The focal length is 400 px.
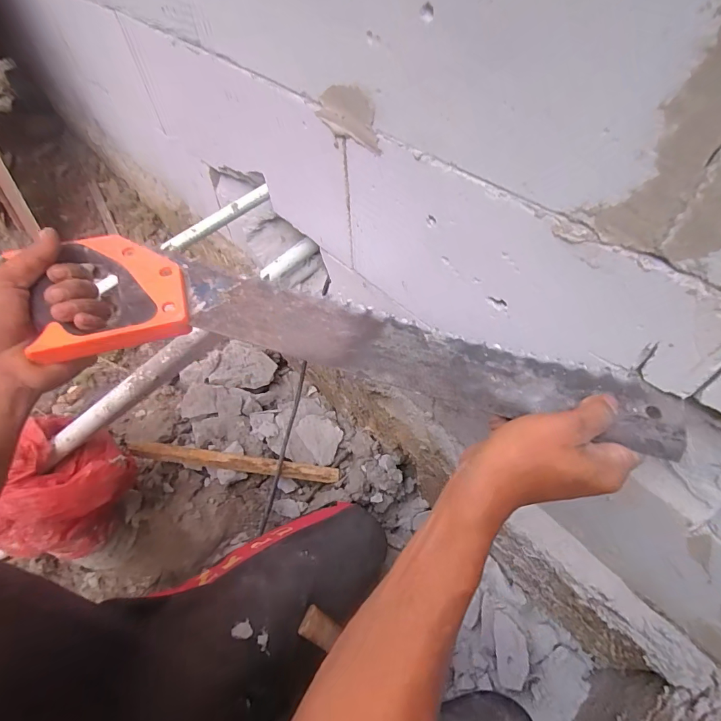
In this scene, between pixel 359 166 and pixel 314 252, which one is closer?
pixel 359 166

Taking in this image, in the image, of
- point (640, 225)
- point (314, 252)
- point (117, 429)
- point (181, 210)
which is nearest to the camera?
point (640, 225)

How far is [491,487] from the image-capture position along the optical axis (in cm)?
27.4

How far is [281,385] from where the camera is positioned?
97.7 cm

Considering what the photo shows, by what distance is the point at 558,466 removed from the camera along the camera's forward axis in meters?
0.26

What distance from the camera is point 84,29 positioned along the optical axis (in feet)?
2.78

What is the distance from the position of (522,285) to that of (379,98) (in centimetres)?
21.1

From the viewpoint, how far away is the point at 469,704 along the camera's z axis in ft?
1.28

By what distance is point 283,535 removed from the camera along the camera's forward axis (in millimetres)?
609

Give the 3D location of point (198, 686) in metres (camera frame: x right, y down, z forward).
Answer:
(-0.176, 0.355, 0.440)

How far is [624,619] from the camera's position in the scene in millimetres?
493

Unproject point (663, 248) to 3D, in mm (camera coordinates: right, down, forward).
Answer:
(190, -70, 254)

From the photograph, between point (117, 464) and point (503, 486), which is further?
point (117, 464)

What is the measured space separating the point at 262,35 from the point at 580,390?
2.023 ft

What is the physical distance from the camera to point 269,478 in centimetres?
80.0

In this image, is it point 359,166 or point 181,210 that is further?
point 181,210

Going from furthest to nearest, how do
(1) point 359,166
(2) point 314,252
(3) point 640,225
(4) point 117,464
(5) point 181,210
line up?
(5) point 181,210 → (2) point 314,252 → (4) point 117,464 → (1) point 359,166 → (3) point 640,225

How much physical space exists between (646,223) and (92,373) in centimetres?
112.6

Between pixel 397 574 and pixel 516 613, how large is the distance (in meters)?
0.50

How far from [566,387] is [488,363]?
62 millimetres

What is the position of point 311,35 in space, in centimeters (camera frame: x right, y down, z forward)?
(-6.3, -42.0, 52.2)

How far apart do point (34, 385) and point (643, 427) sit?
0.47 meters

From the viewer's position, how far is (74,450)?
2.070 ft
